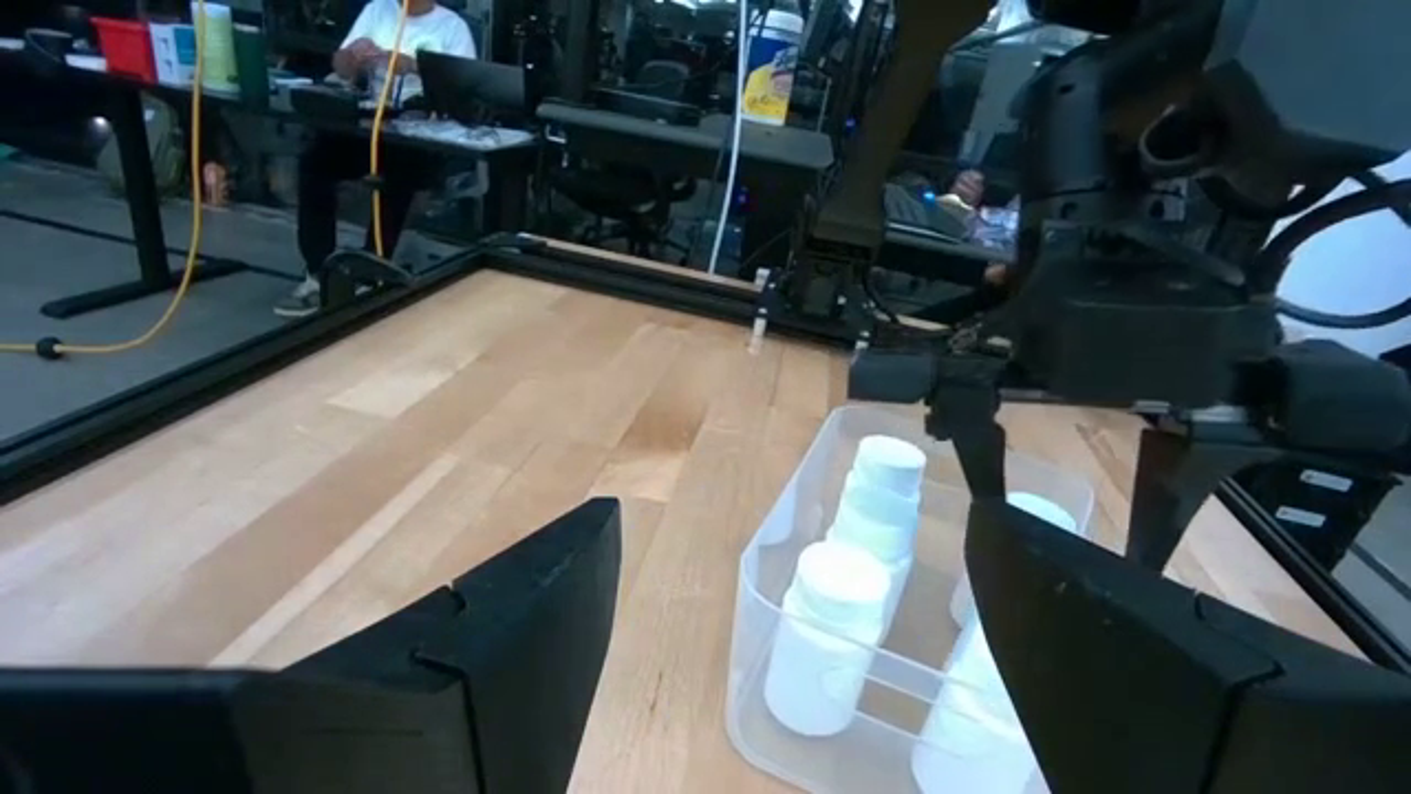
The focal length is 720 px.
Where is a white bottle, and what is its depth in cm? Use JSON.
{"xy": [834, 598], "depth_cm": 27.0}
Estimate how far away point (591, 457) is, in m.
0.463
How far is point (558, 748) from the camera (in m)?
0.080
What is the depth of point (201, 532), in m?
0.335
